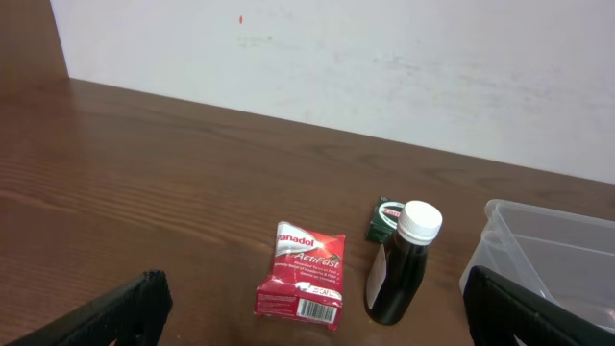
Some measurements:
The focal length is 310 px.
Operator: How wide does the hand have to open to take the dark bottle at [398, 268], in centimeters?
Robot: 3.8 centimeters
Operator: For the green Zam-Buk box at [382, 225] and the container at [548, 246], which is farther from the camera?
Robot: the green Zam-Buk box
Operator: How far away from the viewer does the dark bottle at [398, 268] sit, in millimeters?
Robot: 240 millimeters
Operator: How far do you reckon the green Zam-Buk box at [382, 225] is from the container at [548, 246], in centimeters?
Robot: 15.3 centimeters
